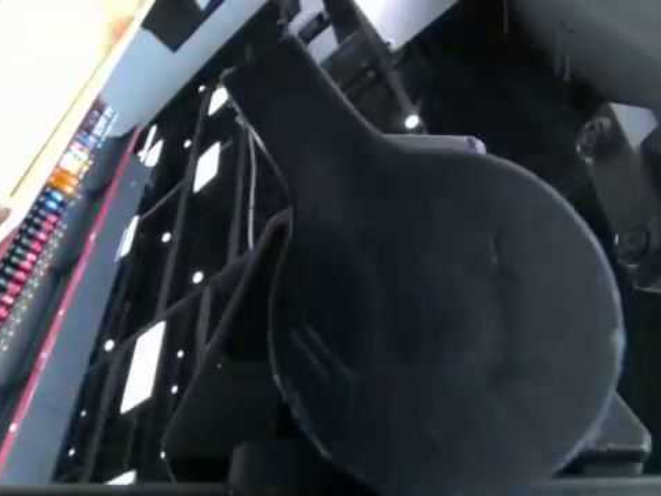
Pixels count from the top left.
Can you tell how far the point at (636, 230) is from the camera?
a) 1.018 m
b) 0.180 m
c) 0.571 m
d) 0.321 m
b
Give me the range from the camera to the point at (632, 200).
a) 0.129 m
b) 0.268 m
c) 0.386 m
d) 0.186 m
d
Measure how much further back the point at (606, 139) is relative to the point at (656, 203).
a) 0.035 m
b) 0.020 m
a
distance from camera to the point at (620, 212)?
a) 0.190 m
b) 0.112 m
a
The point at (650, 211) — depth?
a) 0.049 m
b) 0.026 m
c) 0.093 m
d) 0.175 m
d
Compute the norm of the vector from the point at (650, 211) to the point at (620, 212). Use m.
0.015 m.
